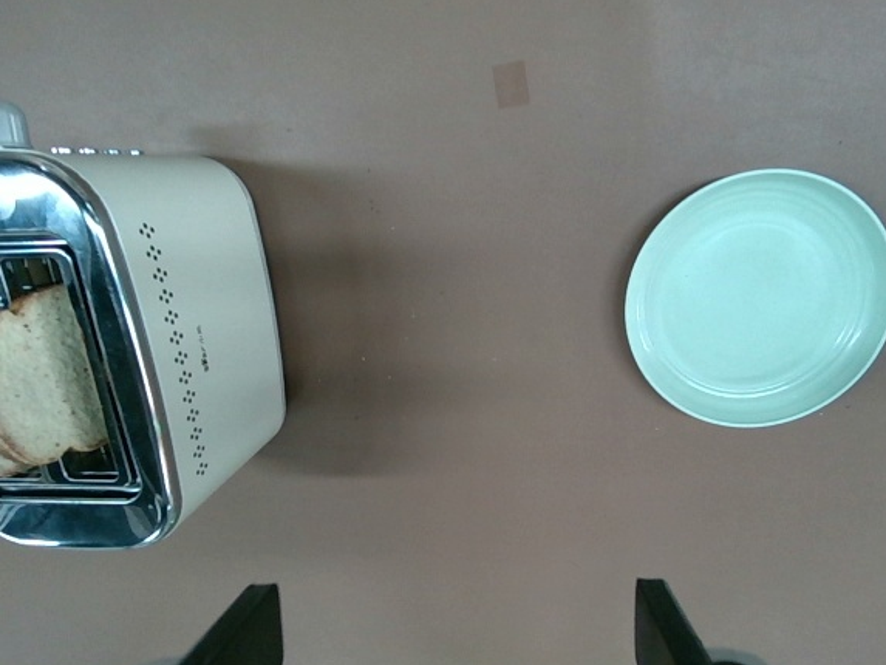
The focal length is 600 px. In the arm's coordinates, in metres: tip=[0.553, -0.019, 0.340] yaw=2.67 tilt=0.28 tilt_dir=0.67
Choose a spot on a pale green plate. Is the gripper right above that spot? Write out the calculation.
Pale green plate: pixel (761, 296)
Where the gripper would land: (537, 301)
Offset right in the picture ~ 0.174 m
Offset up in the picture ~ 0.008 m
Picture right, in the arm's axes = (cos(yaw), sin(yaw)) = (cos(2.67), sin(2.67)) = (-0.891, 0.454)
Picture up, in the arm's axes = (-sin(yaw), cos(yaw)) = (-0.454, -0.891)
Move = offset right * picture right + offset up * picture up = 0.174 * (-0.891, 0.454) + 0.008 * (-0.454, -0.891) = (-0.159, 0.072) m
Target = tip + move = (0.553, -0.019) + (-0.159, 0.072) = (0.394, 0.053) m
Length of the move = sqrt((-0.159)**2 + 0.072**2) = 0.175 m
Lined up (within 0.02 m)? 0.175 >= 0.02, so no
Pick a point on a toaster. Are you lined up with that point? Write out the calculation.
Toaster: pixel (149, 238)
Where the gripper would land: (537, 301)
Offset right in the picture ~ -0.221 m
Offset up in the picture ~ 0.071 m
Picture right, in the arm's axes = (cos(yaw), sin(yaw)) = (cos(2.67), sin(2.67)) = (-0.891, 0.454)
Picture up, in the arm's axes = (-sin(yaw), cos(yaw)) = (-0.454, -0.891)
Move = offset right * picture right + offset up * picture up = -0.221 * (-0.891, 0.454) + 0.071 * (-0.454, -0.891) = (0.165, -0.164) m
Target = tip + move = (0.553, -0.019) + (0.165, -0.164) = (0.718, -0.183) m
Length of the move = sqrt(0.165**2 + (-0.164)**2) = 0.233 m
Lined up (within 0.02 m)? 0.233 >= 0.02, so no
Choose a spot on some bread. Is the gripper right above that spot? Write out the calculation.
Bread: pixel (50, 399)
Where the gripper would land: (537, 301)
Offset right in the picture ~ -0.274 m
Offset up in the picture ~ -0.016 m
Picture right, in the arm's axes = (cos(yaw), sin(yaw)) = (cos(2.67), sin(2.67)) = (-0.891, 0.454)
Picture up, in the arm's axes = (-sin(yaw), cos(yaw)) = (-0.454, -0.891)
Move = offset right * picture right + offset up * picture up = -0.274 * (-0.891, 0.454) + (-0.016) * (-0.454, -0.891) = (0.251, -0.110) m
Target = tip + move = (0.553, -0.019) + (0.251, -0.110) = (0.804, -0.129) m
Length of the move = sqrt(0.251**2 + (-0.110)**2) = 0.274 m
Lined up (within 0.02 m)? 0.274 >= 0.02, so no
